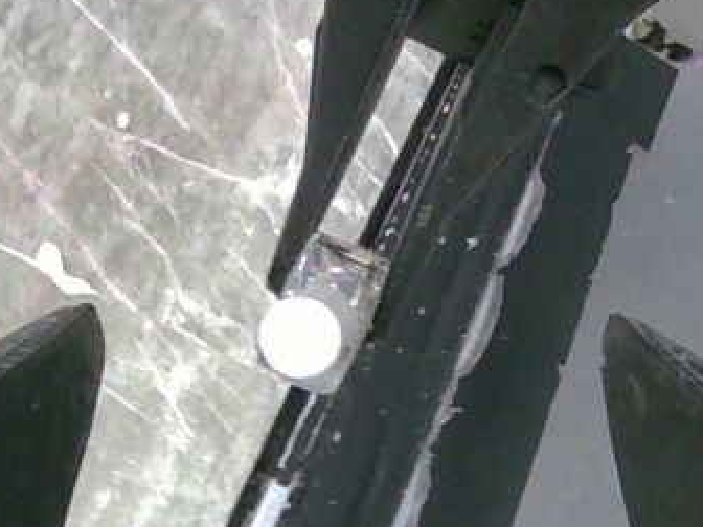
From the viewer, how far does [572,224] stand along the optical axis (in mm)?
499

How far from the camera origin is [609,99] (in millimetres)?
528

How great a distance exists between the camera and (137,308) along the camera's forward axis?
1.417ft

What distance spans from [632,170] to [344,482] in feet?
0.807

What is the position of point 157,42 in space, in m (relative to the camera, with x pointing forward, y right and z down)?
(0.471, -0.101, -0.115)

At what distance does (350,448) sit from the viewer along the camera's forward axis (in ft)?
1.436

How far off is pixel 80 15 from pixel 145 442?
219mm

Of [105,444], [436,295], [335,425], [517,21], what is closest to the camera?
[517,21]

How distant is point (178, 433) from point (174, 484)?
0.073 ft

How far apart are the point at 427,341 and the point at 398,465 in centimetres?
6.3

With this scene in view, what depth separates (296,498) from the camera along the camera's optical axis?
0.426m

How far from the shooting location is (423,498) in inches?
17.15

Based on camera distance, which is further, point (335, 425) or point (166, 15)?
point (166, 15)

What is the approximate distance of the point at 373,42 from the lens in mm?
184

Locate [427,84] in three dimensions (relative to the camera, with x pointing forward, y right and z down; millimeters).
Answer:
(507, 44, -101)

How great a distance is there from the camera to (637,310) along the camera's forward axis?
0.495 meters

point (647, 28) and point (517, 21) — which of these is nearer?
point (517, 21)

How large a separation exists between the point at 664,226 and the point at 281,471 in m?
0.259

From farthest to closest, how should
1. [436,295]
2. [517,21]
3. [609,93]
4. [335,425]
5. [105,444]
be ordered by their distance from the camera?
[609,93] > [436,295] > [335,425] > [105,444] > [517,21]

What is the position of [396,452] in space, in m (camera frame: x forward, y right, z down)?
(0.441, 0.022, 0.091)

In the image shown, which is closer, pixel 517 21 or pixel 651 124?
pixel 517 21

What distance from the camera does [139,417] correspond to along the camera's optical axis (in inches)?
16.50

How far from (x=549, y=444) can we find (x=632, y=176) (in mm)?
166
